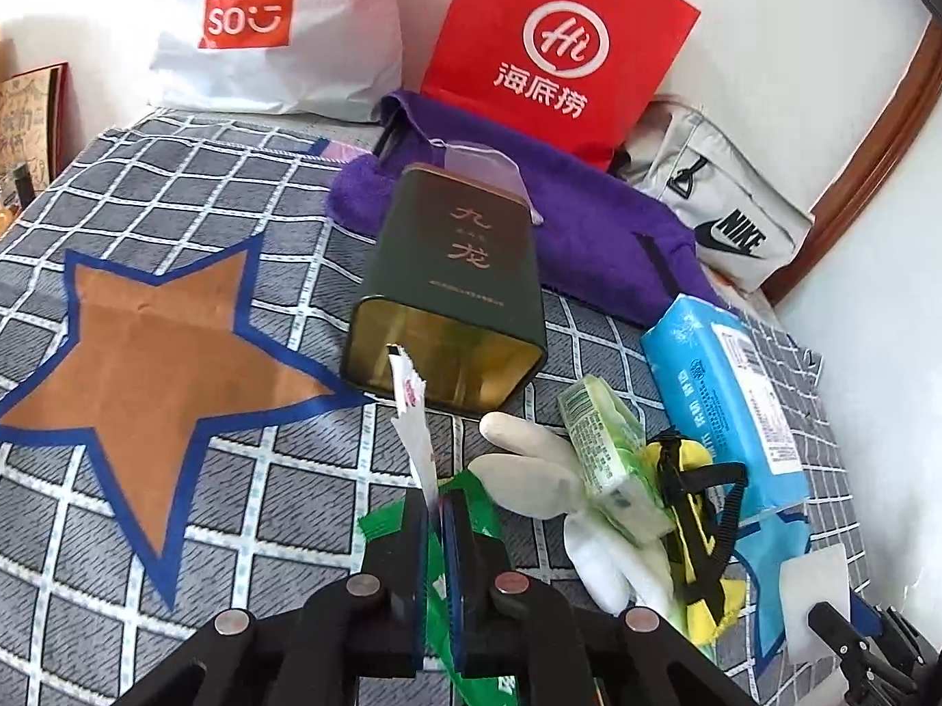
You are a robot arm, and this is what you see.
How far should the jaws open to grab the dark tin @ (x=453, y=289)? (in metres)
0.076 metres

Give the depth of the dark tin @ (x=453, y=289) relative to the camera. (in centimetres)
16.0 centimetres

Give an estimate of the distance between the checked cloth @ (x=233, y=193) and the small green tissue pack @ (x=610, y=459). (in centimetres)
27.4 centimetres

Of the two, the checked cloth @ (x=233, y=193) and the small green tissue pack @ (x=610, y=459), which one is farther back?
the checked cloth

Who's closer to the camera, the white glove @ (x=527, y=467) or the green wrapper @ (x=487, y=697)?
the green wrapper

